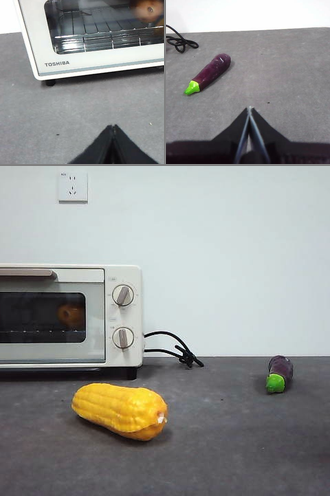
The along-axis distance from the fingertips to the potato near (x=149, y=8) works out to 0.26 metres.
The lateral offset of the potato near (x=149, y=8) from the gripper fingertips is 0.06 metres to the right.
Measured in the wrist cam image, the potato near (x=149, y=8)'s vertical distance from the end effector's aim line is 0.07 metres up.
